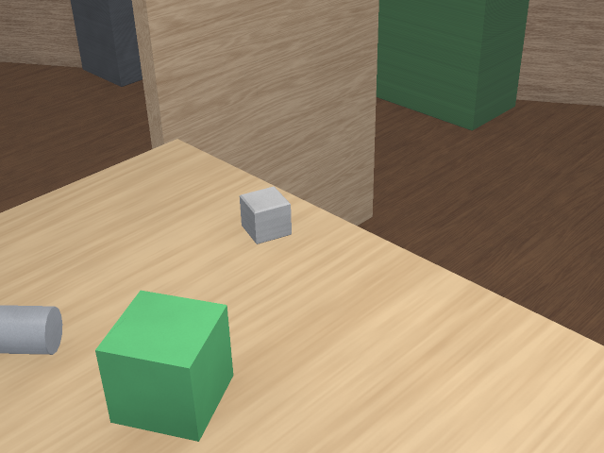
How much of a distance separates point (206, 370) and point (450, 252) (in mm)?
1543

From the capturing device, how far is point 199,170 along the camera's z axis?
0.631 meters

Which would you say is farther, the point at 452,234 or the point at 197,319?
the point at 452,234

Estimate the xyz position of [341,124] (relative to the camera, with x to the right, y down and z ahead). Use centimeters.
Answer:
(8.7, -22.8, 178.4)

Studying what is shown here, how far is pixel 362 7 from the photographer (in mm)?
1689

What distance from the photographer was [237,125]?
155.1cm

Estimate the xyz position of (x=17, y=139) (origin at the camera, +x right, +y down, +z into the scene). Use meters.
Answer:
(-0.869, -0.266, 2.442)

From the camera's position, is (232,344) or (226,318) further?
(232,344)

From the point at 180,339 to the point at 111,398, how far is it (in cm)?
4.8

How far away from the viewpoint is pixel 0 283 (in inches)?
20.08

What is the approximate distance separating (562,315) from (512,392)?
1.336 metres

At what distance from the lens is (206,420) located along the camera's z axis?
0.401 m

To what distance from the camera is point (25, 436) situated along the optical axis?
1.314 ft

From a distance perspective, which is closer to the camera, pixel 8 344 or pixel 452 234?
pixel 8 344

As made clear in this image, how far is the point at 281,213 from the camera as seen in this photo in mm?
536

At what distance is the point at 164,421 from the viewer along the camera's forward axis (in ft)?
1.294

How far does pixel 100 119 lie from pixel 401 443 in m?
2.309

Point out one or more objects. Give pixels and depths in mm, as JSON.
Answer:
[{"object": "block", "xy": [166, 364], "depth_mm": 372}]
